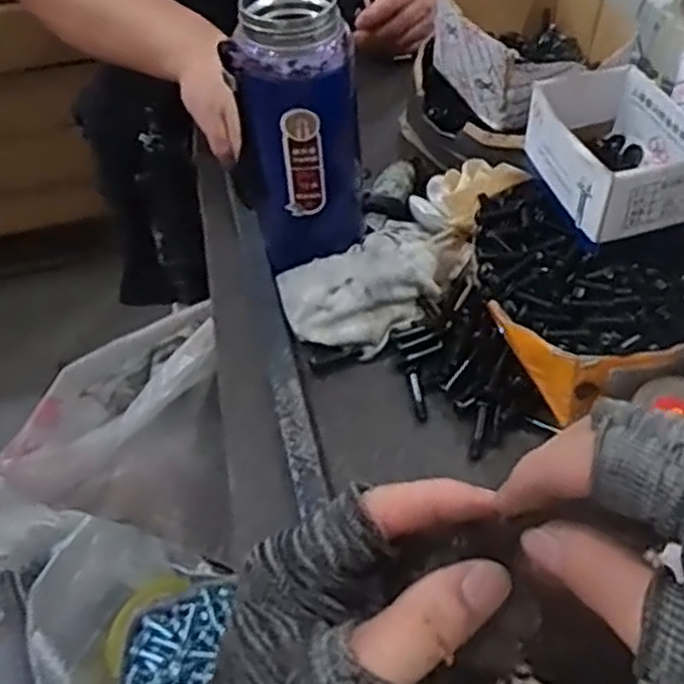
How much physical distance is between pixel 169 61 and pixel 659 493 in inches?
23.29

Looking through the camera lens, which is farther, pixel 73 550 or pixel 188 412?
pixel 73 550

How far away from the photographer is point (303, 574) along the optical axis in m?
0.284

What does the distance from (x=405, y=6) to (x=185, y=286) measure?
0.395 metres

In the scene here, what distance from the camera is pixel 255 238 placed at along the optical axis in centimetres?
58.1

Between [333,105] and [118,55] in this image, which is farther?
[118,55]

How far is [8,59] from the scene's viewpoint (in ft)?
4.044

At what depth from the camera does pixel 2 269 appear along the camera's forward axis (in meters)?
1.459

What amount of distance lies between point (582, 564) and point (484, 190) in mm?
368

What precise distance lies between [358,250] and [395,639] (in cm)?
34.8

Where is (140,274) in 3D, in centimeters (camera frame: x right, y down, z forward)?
(-25.0, -9.9, 102.7)

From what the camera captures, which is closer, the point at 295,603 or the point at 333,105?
the point at 295,603

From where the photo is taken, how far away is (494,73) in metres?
0.584

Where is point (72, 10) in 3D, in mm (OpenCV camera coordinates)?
(-240, -307, 690)

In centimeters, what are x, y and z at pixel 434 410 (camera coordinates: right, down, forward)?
(6.6, 4.1, 51.8)

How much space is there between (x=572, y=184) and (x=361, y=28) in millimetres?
415

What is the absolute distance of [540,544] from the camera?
25.9cm

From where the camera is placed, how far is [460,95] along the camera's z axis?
0.642 m

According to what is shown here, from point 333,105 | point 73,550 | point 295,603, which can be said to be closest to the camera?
point 295,603

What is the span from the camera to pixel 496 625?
290 millimetres

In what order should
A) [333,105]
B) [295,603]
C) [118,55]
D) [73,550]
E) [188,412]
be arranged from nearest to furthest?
[295,603] → [333,105] → [118,55] → [188,412] → [73,550]

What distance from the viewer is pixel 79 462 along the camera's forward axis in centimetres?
77.6

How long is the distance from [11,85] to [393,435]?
1.067 m
